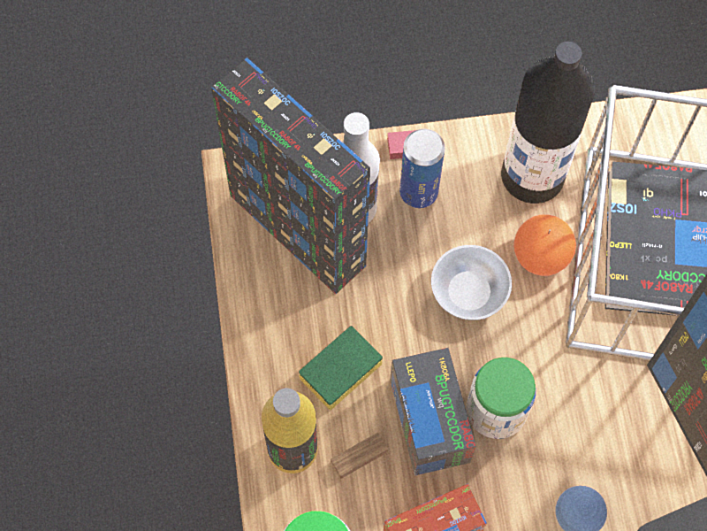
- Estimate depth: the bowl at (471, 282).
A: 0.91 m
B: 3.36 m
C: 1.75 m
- C: 1.75 m
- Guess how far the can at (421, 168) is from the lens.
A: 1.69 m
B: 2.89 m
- A: 1.69 m
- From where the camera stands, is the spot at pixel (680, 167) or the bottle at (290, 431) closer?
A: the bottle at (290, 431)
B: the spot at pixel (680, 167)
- A: the bottle at (290, 431)
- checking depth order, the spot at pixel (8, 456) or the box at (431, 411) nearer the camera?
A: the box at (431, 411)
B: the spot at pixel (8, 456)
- A: the box at (431, 411)
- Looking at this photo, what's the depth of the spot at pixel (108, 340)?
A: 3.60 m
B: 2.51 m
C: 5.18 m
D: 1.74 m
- B: 2.51 m
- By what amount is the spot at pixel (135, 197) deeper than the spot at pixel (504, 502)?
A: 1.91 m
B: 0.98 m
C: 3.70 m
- B: 0.98 m
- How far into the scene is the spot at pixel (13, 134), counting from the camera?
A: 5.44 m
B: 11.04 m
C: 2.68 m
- C: 2.68 m
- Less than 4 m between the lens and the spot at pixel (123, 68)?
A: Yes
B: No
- A: Yes
